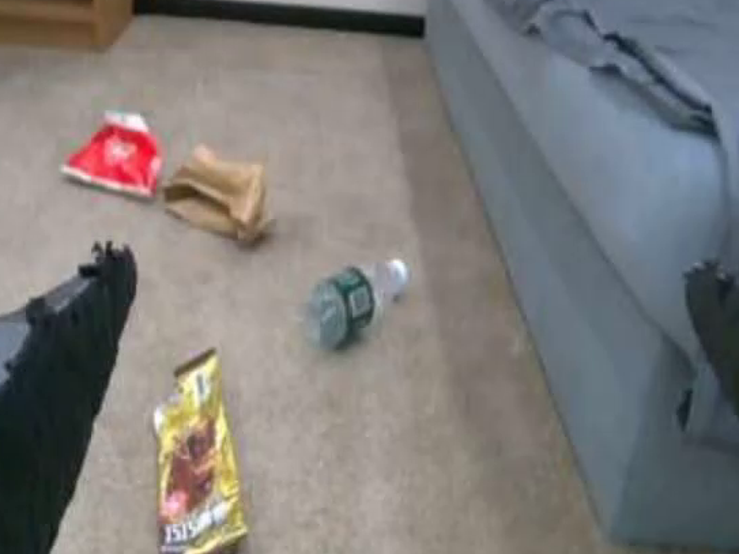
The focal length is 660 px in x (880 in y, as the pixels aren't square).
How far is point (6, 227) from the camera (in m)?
0.939
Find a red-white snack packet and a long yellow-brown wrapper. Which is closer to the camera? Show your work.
Red-white snack packet: at (116, 155), depth ≈ 105.3 cm
Long yellow-brown wrapper: at (198, 463), depth ≈ 63.6 cm
Depths: 63.6 < 105.3
Closer: long yellow-brown wrapper
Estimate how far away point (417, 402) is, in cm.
74.9
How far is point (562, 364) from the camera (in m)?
0.733
